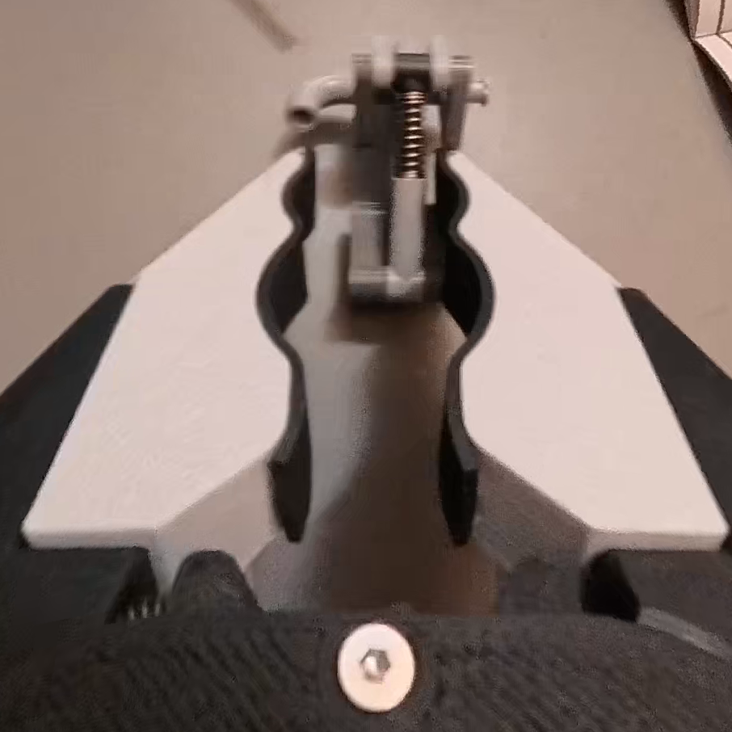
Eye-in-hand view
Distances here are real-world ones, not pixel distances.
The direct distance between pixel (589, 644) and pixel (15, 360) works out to 14 cm.
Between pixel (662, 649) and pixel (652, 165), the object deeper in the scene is pixel (652, 165).
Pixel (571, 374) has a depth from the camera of 8 cm.
